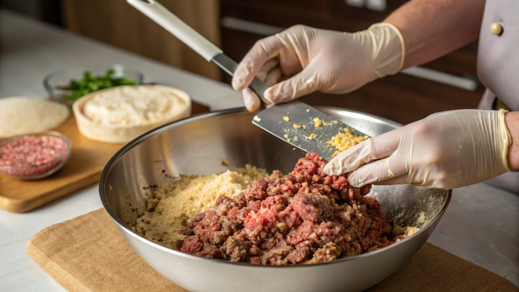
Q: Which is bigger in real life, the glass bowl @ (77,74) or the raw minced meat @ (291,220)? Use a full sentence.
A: Between the glass bowl @ (77,74) and the raw minced meat @ (291,220), the one that would be longer end to end is the raw minced meat.
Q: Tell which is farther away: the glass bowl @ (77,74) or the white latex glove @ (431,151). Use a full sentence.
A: Between the glass bowl @ (77,74) and the white latex glove @ (431,151), the greater distance from the camera belongs to the glass bowl.
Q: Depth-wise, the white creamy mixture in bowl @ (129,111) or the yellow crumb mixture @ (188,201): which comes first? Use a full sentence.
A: When the white creamy mixture in bowl @ (129,111) and the yellow crumb mixture @ (188,201) are compared by distance to the camera, the closer is the yellow crumb mixture.
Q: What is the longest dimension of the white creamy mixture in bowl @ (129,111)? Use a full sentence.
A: The longest visible dimension of the white creamy mixture in bowl @ (129,111) is 6.0 in.
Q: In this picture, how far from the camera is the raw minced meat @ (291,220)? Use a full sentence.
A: Along the camera's viewing axis, the raw minced meat @ (291,220) is 24.1 in out.
